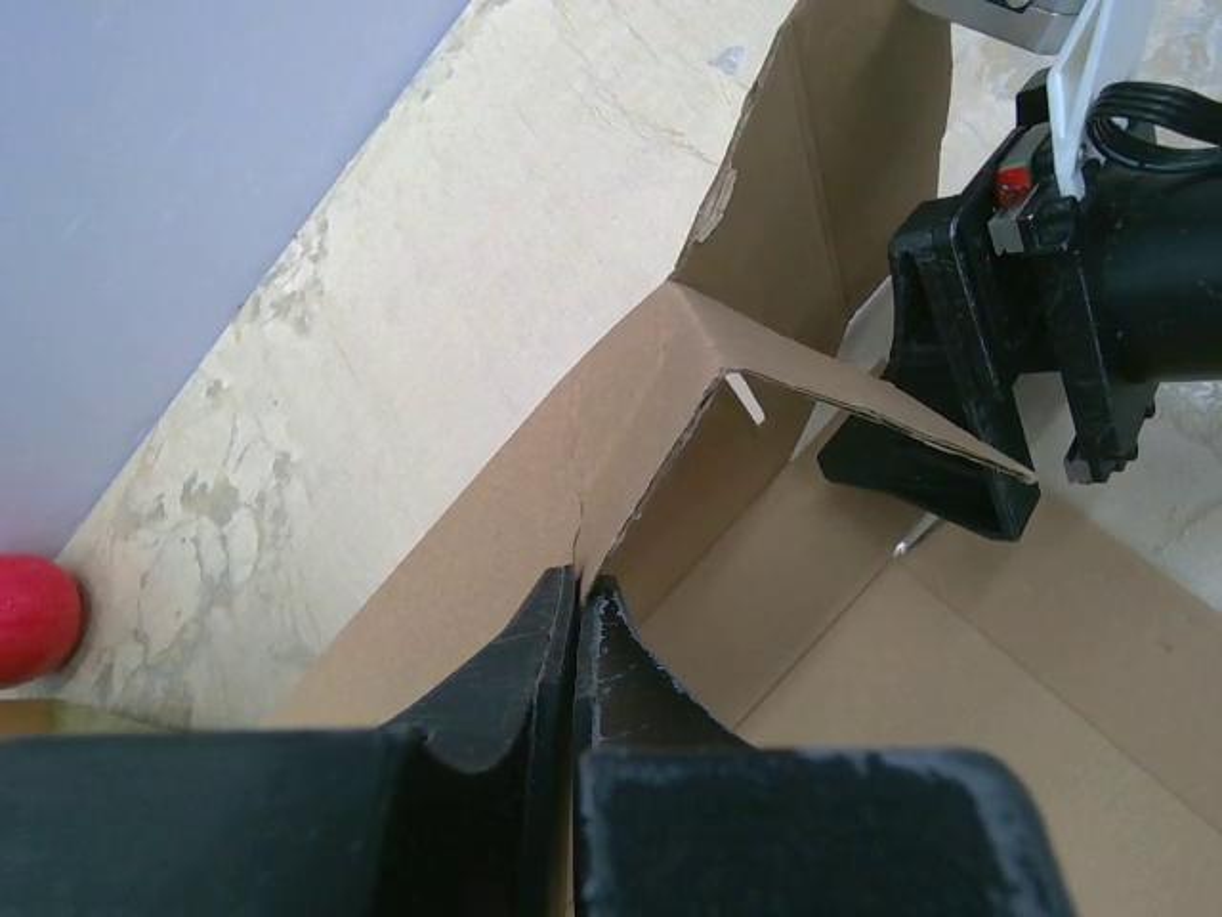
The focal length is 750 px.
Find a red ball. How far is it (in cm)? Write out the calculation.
Location: (41, 600)
Opposite edges: (41, 558), (41, 675)
Apparent size = 675 - 558 = 117 px
Actual size ~ 6.6 cm
Depth = focal length * actual size / apparent size = 750 * 6.6 / 117 = 42.3 cm
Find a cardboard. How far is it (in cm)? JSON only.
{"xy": [1051, 650], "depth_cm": 27.6}
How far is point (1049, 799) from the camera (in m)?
0.265
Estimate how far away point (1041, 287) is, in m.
0.182
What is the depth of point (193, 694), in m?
0.406
